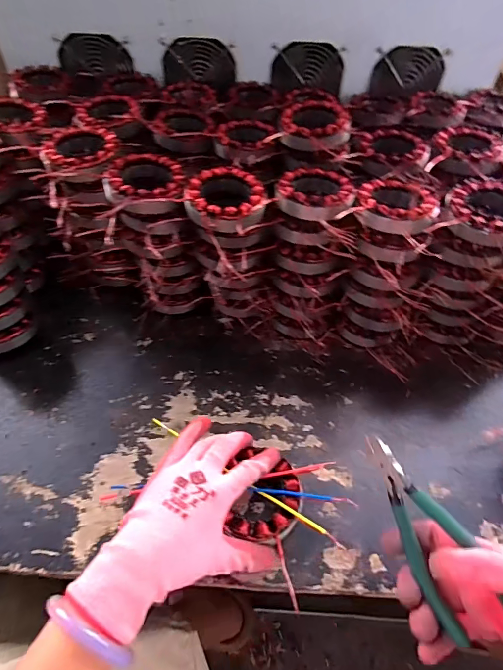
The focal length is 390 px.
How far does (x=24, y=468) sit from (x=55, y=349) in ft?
0.51

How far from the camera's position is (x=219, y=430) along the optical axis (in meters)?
0.43

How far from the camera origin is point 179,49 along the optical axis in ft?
1.92

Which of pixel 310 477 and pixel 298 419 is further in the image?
pixel 298 419

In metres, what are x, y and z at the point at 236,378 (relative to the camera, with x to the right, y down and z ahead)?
(-0.019, 0.054, 0.483)

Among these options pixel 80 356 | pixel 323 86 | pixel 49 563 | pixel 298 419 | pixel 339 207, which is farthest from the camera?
pixel 323 86

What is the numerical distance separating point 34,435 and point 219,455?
0.22 metres

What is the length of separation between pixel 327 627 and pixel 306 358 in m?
0.61

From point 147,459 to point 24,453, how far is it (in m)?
0.13

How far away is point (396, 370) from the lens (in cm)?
47.6

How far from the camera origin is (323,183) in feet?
1.47

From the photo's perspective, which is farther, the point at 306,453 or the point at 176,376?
the point at 176,376

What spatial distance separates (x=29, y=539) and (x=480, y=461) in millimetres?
458

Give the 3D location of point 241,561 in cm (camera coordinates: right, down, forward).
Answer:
(-0.8, 18.7, 31.8)

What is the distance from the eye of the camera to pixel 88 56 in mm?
594

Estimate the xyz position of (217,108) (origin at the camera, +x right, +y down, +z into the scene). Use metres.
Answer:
(-0.049, -0.328, 0.558)

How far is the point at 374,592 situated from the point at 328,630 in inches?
22.04

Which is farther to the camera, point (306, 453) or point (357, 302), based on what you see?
point (357, 302)

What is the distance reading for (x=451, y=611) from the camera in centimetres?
28.7

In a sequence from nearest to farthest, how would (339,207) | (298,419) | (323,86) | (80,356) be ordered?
1. (339,207)
2. (298,419)
3. (80,356)
4. (323,86)

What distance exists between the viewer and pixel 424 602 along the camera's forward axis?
29.3 cm

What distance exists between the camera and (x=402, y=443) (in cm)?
43.0

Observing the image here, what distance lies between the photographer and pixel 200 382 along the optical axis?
476 mm
